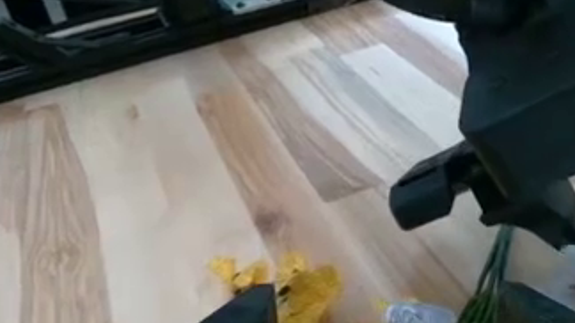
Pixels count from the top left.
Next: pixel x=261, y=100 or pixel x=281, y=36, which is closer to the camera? Looks like pixel x=261, y=100.
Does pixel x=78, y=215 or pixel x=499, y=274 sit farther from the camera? Pixel x=78, y=215 is deeper.
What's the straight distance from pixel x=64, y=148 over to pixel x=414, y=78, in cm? Best guess: 27.9 cm.
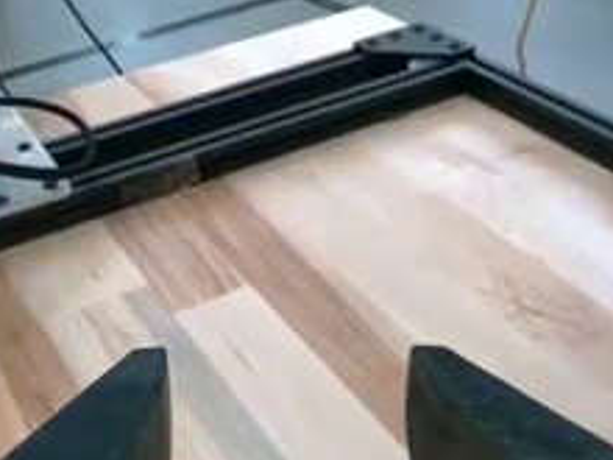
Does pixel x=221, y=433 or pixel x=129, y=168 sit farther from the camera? Pixel x=129, y=168 is deeper.
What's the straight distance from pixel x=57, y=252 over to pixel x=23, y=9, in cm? Best guess: 308.7 cm.
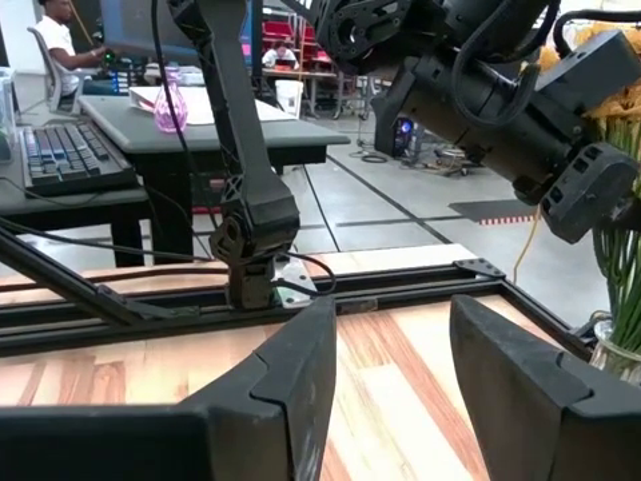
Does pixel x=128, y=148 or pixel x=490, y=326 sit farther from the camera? Pixel x=128, y=148 is deeper.
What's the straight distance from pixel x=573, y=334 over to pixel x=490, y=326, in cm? Best guess: 52.9 cm.
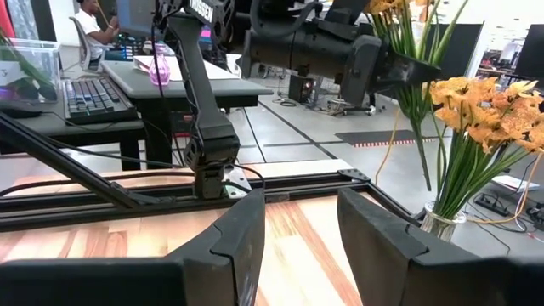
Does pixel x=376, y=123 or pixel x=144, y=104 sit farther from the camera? Pixel x=376, y=123 is deeper.
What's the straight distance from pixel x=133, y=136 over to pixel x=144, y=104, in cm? Best guess: 9.4 cm.
